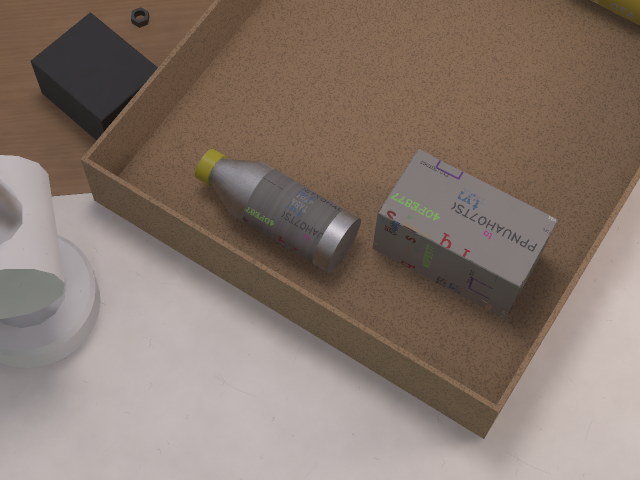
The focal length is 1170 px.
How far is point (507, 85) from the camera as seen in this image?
1.10m

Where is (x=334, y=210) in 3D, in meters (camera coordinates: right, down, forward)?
(0.012, -0.025, 0.987)

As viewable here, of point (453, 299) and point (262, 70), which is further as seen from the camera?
point (262, 70)

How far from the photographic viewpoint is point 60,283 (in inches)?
33.97

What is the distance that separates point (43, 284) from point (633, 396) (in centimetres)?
49.0

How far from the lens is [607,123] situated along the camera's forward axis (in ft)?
3.57

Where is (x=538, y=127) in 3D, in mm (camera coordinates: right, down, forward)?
(203, -104, 1084)

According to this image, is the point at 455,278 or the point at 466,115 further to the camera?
the point at 466,115

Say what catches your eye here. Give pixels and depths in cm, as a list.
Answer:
- nut [140, 13]: 112.7 cm

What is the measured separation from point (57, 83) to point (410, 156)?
0.32m

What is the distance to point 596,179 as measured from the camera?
3.485 feet

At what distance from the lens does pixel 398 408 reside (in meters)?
0.97

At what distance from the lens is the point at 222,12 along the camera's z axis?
106.8 centimetres

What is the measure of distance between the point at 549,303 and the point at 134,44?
459mm

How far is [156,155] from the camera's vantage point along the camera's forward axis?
1063 millimetres

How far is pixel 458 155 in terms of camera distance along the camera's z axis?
1070 mm

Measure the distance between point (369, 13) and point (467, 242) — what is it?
0.30m
